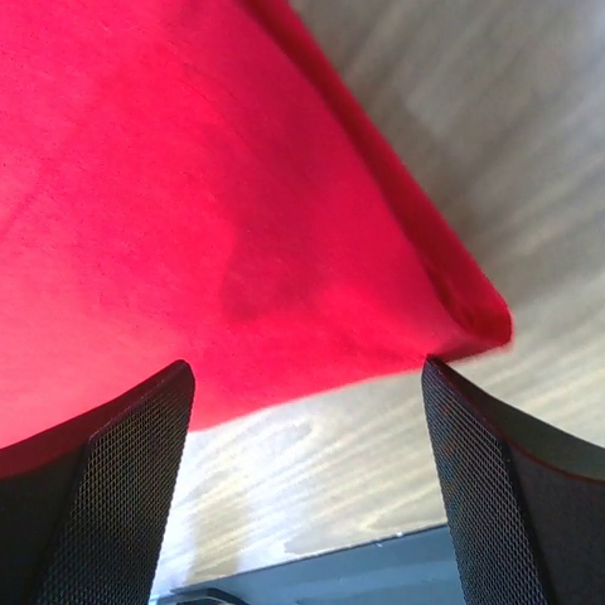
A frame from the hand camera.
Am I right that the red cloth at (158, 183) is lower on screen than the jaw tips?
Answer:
No.
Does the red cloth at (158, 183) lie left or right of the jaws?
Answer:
Left, that's it.
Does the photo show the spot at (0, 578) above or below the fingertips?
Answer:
In the photo, the spot at (0, 578) is below the fingertips.
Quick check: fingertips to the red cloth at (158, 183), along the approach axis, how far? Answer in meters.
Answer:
The red cloth at (158, 183) is 0.022 meters ahead.
